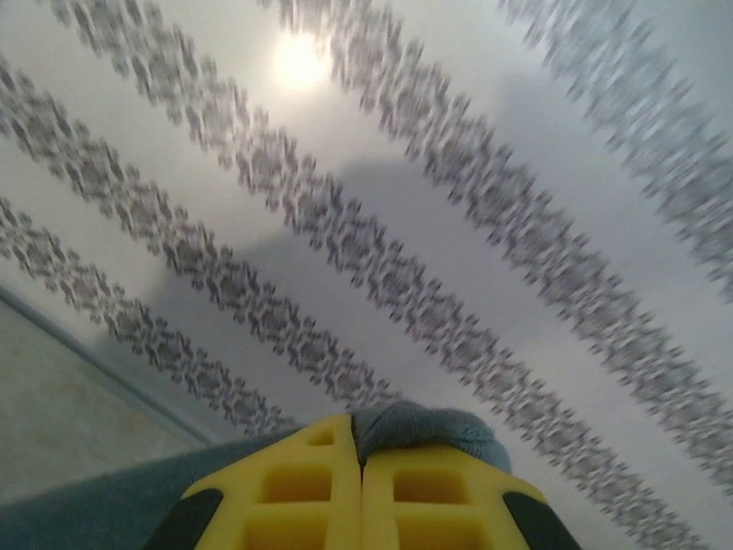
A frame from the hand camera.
- far object the surface at (136, 83) vs the surface at (67, 246): surface at (67, 246)
- the surface at (136, 384) range from camera (centimeters): 56
- the surface at (218, 190) distance from lens (centimeters): 45
- the surface at (522, 328) observed depth (centimeters): 49
- the surface at (46, 76) camera distance (centimeters): 41
- the surface at (31, 258) to the surface at (218, 190) dist (centimeters): 24
- sensor-to-surface at (31, 258) distance (centimeters): 50
